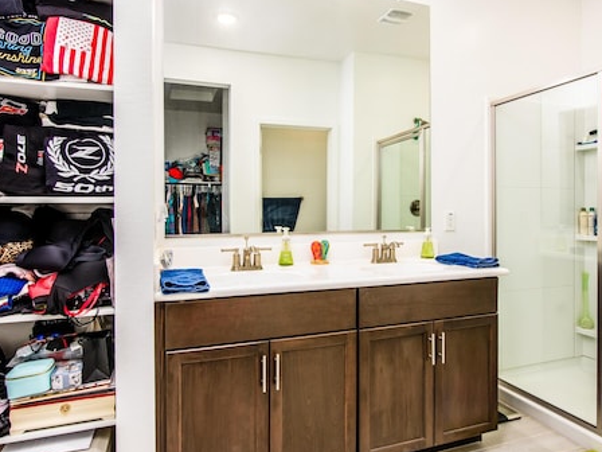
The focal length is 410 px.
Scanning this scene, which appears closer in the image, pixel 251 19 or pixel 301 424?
pixel 301 424

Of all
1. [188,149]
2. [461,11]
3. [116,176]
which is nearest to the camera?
[116,176]

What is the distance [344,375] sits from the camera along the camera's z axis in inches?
70.6

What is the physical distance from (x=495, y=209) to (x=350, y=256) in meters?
1.09

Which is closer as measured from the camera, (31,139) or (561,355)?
(31,139)

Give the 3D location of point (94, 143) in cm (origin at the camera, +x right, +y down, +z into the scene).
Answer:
(-77, -31, 155)

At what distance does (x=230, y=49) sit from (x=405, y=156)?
3.87ft

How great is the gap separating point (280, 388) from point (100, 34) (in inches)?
60.5

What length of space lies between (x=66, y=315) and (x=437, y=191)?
2.07m

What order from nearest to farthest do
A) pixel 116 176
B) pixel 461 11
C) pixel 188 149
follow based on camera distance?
1. pixel 116 176
2. pixel 188 149
3. pixel 461 11

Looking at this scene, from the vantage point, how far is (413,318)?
1.89 m

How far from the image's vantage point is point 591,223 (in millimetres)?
2392

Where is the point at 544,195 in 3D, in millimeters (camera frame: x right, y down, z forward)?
(1589, -199, 2617)

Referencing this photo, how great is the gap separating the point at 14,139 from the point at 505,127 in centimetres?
267

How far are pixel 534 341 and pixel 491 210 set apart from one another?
937 millimetres

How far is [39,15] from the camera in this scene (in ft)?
5.03

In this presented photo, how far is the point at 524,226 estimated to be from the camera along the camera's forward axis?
2.68 m

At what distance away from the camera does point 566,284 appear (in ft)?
8.67

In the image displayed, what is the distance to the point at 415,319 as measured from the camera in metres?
1.89

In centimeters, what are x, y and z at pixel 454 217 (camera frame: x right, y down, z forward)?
(99, -6, 261)

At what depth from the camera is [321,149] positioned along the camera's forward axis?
2.31 metres

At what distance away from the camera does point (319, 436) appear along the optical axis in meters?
1.77

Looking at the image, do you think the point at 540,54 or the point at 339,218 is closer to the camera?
the point at 339,218
